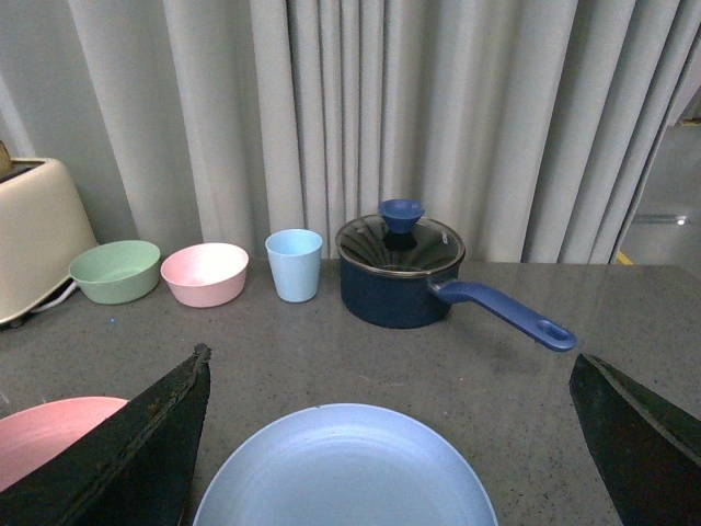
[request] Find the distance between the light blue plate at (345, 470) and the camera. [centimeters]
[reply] about 37.5 centimeters
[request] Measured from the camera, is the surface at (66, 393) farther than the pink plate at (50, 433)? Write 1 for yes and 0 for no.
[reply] 1
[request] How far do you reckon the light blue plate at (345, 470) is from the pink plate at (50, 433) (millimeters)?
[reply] about 263 millimeters
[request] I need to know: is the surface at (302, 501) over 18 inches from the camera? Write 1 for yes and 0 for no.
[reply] 0
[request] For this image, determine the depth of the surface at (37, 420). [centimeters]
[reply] about 38.2 centimeters
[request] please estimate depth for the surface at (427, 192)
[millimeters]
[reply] about 671 millimeters
